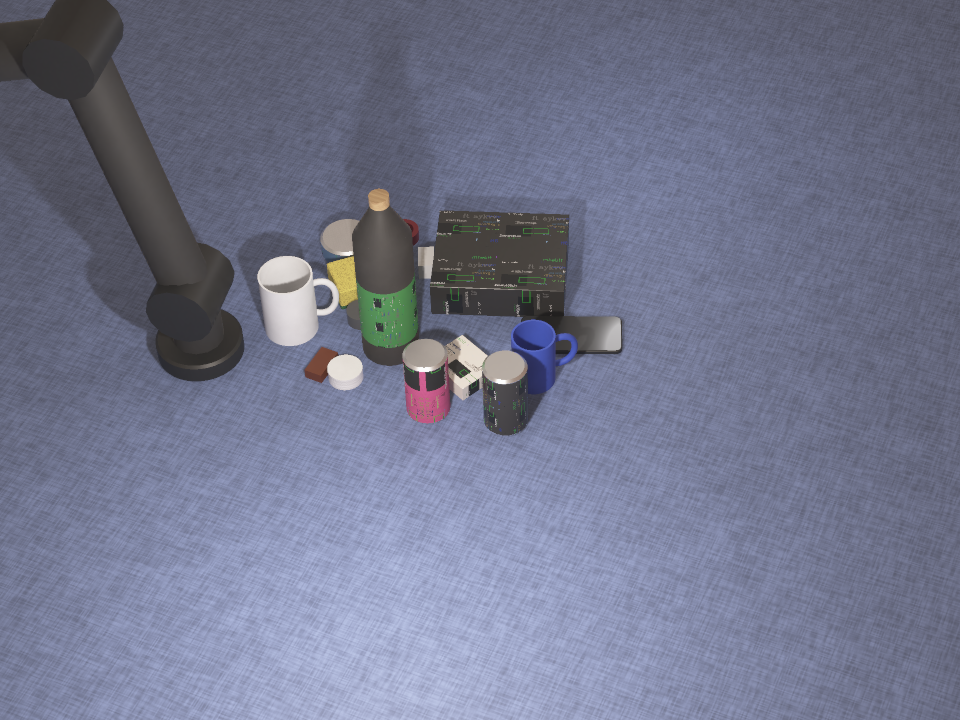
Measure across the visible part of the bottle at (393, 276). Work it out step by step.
Physical size ≈ 8.7 cm
Edges: (356, 280), (414, 274)
Apparent size = √((414 - 356)² + (280 - 274)²) = 58 px
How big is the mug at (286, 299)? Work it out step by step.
Physical size ≈ 12.1 cm
Edges: (257, 276), (318, 324)
Apparent size = √((318 - 257)² + (324 - 276)²) = 78 px
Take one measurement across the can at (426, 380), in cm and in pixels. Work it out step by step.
Physical size ≈ 6.4 cm
Edges: (404, 382), (448, 380)
Apparent size = √((448 - 404)² + (382 - 380)²) = 44 px
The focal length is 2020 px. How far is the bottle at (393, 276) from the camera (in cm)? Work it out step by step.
Depth = focal length × physical size / apparent size = 2020 × 8.7 / 58 = 303.0 cm
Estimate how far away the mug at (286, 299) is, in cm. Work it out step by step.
Depth = focal length × physical size / apparent size = 2020 × 12.1 / 78 = 313.4 cm
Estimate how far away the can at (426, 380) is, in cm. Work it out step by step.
Depth = focal length × physical size / apparent size = 2020 × 6.4 / 44 = 293.8 cm
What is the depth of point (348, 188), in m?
3.38
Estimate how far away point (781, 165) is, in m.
3.39
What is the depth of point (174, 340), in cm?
308.6
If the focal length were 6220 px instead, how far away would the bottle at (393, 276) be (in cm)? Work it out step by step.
Depth = focal length × physical size / apparent size = 6220 × 8.7 / 58 = 933.0 cm
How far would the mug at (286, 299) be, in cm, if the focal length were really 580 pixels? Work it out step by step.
Depth = focal length × physical size / apparent size = 580 × 12.1 / 78 = 90.0 cm
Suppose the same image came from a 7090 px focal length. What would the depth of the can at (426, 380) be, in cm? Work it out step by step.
Depth = focal length × physical size / apparent size = 7090 × 6.4 / 44 = 1031.3 cm
